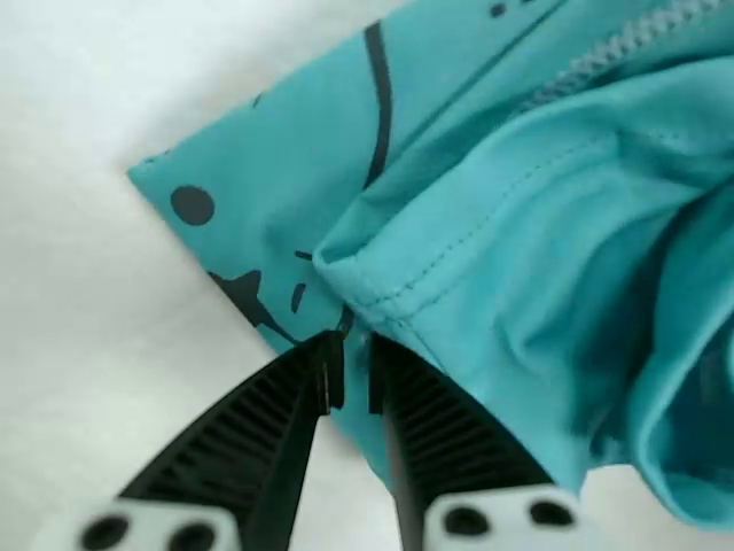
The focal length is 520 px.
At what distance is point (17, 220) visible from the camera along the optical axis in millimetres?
141

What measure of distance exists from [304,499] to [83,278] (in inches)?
4.33

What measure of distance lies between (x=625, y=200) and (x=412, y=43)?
0.072 metres

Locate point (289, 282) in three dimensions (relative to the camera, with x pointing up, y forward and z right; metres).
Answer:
(-0.002, 0.146, -0.022)

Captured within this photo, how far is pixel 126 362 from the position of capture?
0.163m

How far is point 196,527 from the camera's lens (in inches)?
2.88

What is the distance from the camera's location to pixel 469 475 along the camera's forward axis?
8.6 cm

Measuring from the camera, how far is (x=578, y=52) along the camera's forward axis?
0.408 ft

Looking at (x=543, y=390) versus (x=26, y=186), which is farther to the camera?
(x=543, y=390)

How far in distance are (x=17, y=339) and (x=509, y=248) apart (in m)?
0.149

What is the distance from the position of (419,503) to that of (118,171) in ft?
0.362

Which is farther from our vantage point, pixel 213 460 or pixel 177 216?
pixel 177 216

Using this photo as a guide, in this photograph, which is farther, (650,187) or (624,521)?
(624,521)

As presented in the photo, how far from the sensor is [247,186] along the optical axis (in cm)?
13.4

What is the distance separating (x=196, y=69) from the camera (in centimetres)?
12.5

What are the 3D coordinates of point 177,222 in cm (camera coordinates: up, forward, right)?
(1.4, 13.8, -5.1)

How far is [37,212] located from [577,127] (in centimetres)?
14.3

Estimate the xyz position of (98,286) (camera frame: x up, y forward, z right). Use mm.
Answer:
(-3, 150, -78)

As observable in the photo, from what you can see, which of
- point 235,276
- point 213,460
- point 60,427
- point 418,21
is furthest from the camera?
point 60,427

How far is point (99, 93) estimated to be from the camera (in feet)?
0.416

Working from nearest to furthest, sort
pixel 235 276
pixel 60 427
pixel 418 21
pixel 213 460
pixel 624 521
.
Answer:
pixel 213 460
pixel 418 21
pixel 235 276
pixel 60 427
pixel 624 521

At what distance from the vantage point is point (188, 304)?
154mm

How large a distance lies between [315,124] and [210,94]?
27 mm
